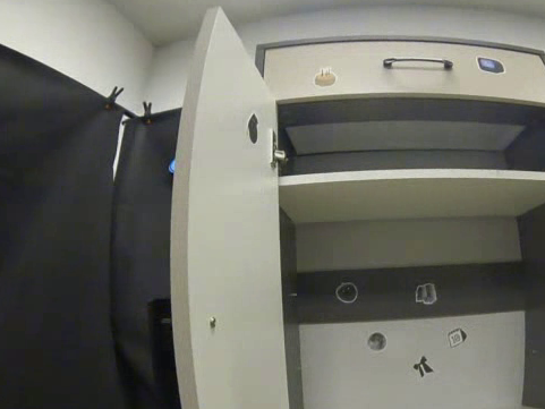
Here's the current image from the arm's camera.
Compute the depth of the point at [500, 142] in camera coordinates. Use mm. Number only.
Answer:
655
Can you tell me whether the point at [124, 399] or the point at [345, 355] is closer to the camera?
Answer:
point at [345, 355]
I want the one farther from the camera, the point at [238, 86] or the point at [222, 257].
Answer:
point at [238, 86]
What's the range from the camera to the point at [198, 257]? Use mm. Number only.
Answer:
247
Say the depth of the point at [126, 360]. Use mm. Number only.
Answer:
922
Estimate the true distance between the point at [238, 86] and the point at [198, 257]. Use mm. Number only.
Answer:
234
